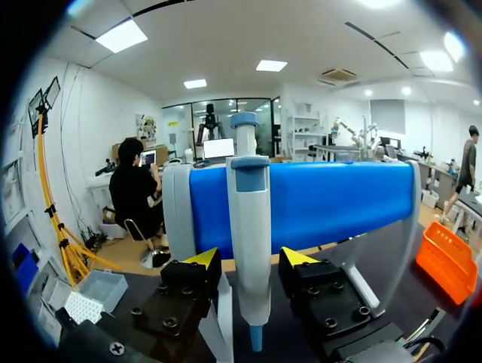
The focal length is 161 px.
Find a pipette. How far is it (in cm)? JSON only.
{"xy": [250, 219], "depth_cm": 8.0}
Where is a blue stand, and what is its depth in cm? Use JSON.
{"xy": [332, 205], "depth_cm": 11.5}
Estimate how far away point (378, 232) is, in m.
0.39
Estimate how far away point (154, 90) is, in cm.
337.0
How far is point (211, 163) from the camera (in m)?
1.59
